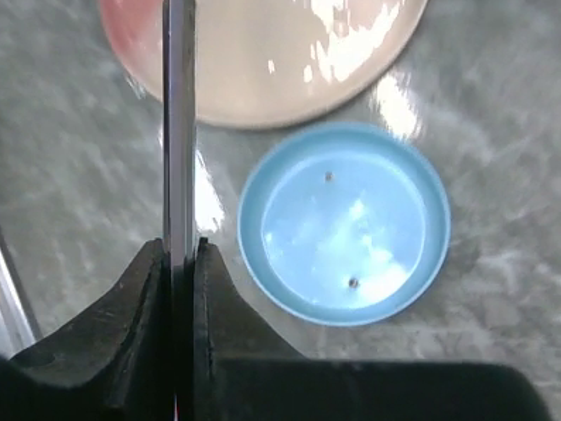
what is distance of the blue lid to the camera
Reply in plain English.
The blue lid sits about 12.7 inches away.
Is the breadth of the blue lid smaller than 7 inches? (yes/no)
Yes
